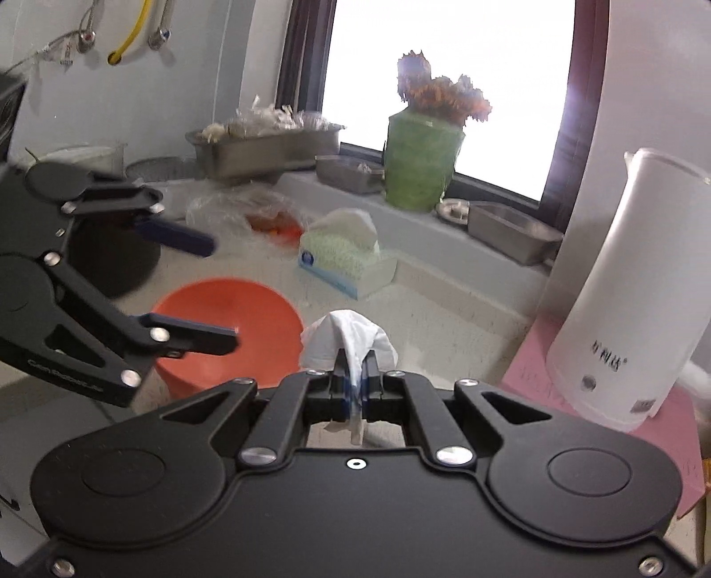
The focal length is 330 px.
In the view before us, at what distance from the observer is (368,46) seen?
0.64 metres

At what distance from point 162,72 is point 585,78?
0.89 m

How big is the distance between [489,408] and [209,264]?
48.6 centimetres

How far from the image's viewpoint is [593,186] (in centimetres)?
26.3

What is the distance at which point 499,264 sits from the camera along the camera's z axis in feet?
1.35

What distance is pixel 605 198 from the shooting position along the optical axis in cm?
25.7

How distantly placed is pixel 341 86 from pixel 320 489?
34.77 inches

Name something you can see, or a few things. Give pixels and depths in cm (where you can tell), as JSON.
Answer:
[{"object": "crumpled white tissue", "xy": [351, 334]}, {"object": "green tissue box", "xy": [345, 258], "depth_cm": 45.6}, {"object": "white kettle", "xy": [622, 285], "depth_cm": 17.8}, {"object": "speckled counter", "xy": [449, 329], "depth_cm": 42.5}, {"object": "clear plastic bag", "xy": [236, 209]}]

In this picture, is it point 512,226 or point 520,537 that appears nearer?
point 520,537

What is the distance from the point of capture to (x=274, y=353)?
0.27m

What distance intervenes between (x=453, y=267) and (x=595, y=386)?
0.29m

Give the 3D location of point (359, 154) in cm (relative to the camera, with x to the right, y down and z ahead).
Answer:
(0.3, -30.3, 71.2)

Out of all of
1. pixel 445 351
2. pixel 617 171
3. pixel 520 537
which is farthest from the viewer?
pixel 445 351

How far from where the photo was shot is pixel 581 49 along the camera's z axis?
0.974 ft

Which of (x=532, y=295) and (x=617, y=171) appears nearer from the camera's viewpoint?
(x=617, y=171)

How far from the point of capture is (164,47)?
0.55 metres

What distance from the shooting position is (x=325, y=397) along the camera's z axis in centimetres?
9.3

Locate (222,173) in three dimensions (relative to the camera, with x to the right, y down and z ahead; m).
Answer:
(-0.262, -0.221, 0.577)
